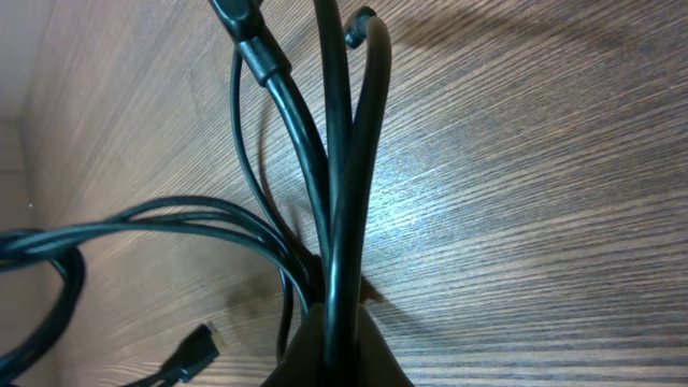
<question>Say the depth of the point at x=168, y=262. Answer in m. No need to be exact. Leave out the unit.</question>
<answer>0.32</answer>
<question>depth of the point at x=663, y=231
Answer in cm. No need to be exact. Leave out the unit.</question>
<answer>11</answer>
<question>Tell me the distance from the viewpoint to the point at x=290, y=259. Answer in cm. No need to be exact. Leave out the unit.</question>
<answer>20</answer>
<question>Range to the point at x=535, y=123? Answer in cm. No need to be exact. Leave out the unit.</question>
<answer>13</answer>
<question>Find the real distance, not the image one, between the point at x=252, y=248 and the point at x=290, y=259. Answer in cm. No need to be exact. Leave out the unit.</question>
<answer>5</answer>
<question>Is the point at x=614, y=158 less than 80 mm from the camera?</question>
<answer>nope</answer>
